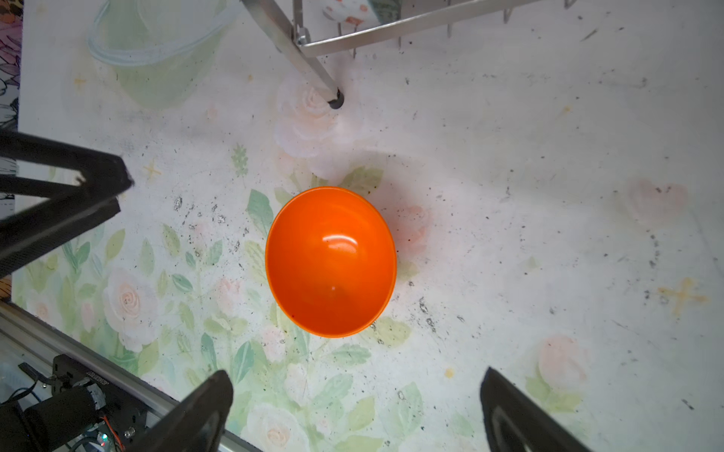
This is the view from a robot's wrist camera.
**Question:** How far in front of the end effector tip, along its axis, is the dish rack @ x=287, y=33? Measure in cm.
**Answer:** 14.0 centimetres

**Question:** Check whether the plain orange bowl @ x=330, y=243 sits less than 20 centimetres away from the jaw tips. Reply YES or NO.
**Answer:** YES

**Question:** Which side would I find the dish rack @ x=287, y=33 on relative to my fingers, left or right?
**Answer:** left

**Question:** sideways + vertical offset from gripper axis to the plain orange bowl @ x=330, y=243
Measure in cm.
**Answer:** left by 2.1 centimetres and down by 2.5 centimetres

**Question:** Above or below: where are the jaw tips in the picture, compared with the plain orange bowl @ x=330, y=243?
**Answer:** below

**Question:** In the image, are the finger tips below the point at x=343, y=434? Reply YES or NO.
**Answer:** NO

